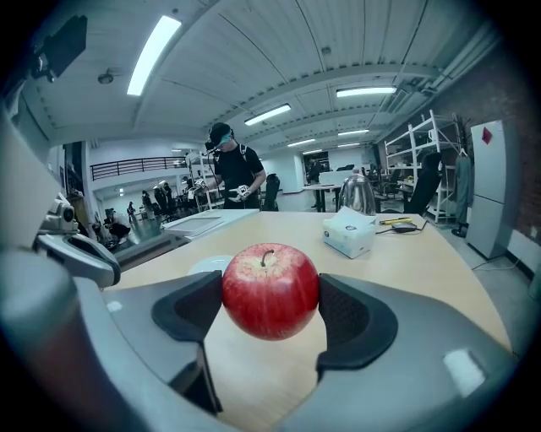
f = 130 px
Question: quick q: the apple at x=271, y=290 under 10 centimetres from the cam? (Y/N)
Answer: Y

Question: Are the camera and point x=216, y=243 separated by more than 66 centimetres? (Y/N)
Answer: N

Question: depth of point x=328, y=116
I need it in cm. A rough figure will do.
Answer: 316 centimetres

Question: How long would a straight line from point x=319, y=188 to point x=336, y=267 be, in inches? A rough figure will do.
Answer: 81 inches

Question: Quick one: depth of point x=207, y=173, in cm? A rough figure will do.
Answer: 300 centimetres

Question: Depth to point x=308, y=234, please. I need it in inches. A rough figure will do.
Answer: 19 inches

